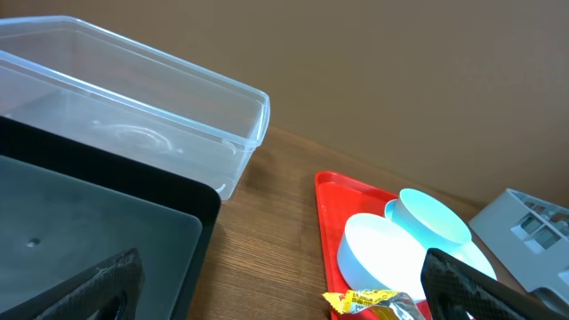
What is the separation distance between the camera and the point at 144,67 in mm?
435

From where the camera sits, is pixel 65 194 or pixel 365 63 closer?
pixel 65 194

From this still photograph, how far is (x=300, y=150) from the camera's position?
56.9 cm

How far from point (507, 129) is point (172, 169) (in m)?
0.66

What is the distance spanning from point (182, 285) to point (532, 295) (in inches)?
21.54

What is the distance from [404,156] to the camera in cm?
64.4

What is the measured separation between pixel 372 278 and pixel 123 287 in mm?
267

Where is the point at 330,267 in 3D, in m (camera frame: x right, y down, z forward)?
(0.052, 0.122, 0.331)

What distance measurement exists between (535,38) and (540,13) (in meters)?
0.04

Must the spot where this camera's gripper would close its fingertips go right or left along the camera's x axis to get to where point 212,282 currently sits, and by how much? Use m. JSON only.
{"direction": "left", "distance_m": 0.067}

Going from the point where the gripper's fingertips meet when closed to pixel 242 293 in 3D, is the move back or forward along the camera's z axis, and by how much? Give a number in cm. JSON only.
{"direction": "forward", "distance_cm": 17.5}

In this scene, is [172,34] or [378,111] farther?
[378,111]

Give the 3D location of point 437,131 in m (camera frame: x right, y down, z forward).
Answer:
(0.324, -0.063, 0.609)

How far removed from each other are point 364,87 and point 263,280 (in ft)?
1.40

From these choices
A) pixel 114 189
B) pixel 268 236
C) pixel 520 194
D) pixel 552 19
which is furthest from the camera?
pixel 520 194

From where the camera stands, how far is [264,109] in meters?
0.42

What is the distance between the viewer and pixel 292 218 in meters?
0.39

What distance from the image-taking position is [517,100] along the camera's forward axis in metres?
0.57

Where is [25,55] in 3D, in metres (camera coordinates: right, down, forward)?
(-0.331, -0.134, 0.364)

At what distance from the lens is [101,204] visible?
0.28 m

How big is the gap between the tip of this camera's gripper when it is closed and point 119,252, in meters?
0.22

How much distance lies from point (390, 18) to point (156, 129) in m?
0.45

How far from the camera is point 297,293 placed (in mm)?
294

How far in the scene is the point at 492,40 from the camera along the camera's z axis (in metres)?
0.52

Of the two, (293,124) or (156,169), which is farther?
(293,124)

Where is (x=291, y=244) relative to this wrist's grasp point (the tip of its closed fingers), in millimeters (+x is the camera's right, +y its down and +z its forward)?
(8, 68, 253)

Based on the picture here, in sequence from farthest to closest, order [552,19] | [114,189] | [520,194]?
[520,194] → [552,19] → [114,189]
